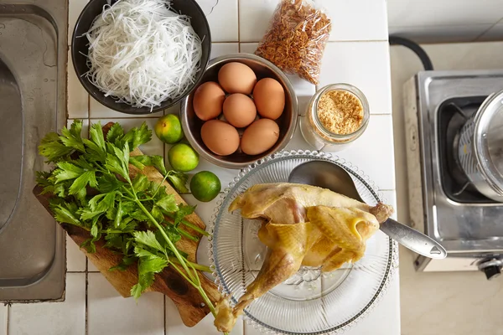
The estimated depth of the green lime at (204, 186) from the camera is 83.6 centimetres.
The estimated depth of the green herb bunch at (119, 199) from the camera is 78.4 centimetres.
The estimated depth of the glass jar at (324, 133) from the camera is 81.4 centimetres.
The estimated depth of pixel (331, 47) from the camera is 89.3 centimetres.
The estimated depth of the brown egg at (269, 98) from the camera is 82.6 centimetres.
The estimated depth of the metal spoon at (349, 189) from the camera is 81.1 centimetres.
